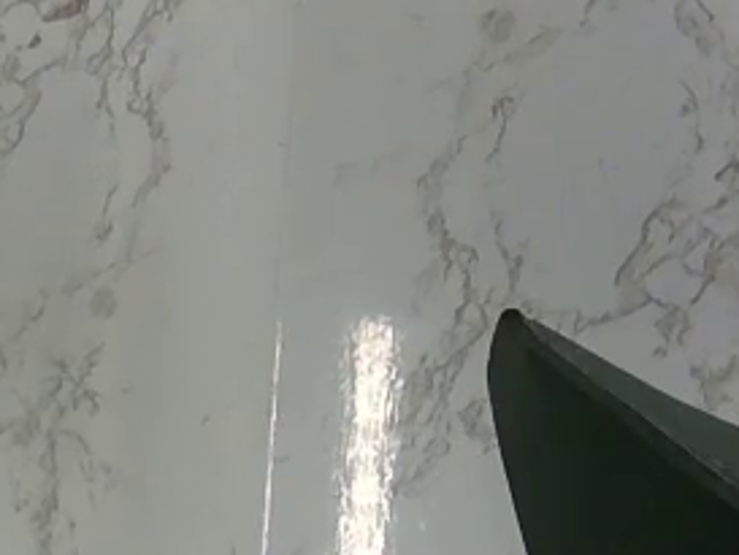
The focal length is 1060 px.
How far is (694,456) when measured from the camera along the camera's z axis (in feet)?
0.332

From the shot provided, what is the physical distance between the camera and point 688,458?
100 mm

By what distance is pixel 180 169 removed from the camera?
0.431 meters

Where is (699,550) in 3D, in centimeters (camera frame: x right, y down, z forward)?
(2.7, 2.3, 9.5)

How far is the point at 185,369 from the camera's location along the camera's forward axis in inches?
16.66

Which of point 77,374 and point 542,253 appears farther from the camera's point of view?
point 77,374

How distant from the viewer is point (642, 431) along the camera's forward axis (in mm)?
107

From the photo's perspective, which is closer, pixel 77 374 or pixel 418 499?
pixel 418 499

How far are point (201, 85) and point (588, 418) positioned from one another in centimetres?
33.9

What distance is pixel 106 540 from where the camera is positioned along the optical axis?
0.429 metres

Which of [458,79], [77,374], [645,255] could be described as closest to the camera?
[645,255]

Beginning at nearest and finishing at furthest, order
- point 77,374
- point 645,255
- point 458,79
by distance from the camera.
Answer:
point 645,255, point 458,79, point 77,374

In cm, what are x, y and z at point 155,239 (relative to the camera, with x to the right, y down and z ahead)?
(-8.9, -1.6, 43.2)

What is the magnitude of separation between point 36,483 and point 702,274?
0.275 meters

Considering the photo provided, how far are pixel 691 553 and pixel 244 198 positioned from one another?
33.7 cm

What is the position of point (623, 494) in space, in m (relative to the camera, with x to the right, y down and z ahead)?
(0.024, 0.021, 0.110)

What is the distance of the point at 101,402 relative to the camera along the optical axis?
17.11 inches

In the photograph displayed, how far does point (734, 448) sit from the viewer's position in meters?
0.104

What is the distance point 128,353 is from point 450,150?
0.155m

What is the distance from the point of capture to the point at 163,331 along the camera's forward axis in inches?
16.84

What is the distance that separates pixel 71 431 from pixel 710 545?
0.380 metres

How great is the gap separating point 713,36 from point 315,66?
0.468 ft
